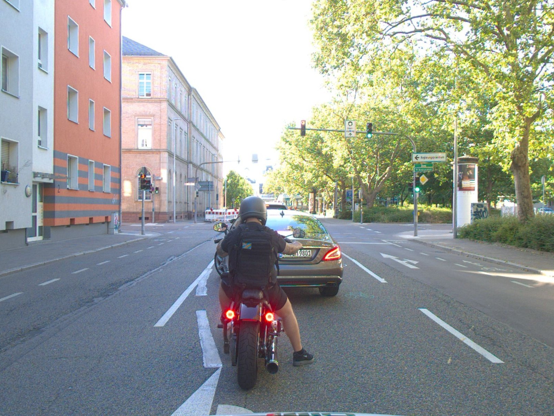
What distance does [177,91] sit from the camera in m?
53.7

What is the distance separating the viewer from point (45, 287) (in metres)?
11.0

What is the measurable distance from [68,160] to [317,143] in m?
49.2

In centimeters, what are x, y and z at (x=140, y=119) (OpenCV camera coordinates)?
(-1175, -727, 4825)

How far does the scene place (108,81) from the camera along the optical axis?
2887 centimetres

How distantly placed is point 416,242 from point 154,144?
1145 inches

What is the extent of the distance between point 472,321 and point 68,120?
19902 mm

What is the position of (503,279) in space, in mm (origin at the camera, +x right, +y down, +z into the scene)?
(5072, 1518, 12488)

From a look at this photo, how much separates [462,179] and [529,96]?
517 inches

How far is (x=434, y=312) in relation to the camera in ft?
27.3

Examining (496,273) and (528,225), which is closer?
(496,273)

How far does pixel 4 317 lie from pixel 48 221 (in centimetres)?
1478

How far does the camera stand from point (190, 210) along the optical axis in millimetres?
60594

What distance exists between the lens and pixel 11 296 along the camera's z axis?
989 cm

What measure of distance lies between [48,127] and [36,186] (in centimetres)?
220

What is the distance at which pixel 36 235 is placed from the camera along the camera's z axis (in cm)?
2124

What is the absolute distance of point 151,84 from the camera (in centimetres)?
4829

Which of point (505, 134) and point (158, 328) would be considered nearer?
point (158, 328)

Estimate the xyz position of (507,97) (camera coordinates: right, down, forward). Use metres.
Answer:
(8.37, -3.81, 20.24)

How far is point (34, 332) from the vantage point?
7.08 meters

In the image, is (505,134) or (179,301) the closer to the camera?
(179,301)

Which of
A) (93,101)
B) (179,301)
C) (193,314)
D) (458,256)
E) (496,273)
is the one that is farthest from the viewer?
(93,101)

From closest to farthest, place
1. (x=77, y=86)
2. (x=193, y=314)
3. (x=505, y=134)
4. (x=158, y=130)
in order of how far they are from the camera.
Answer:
1. (x=193, y=314)
2. (x=505, y=134)
3. (x=77, y=86)
4. (x=158, y=130)
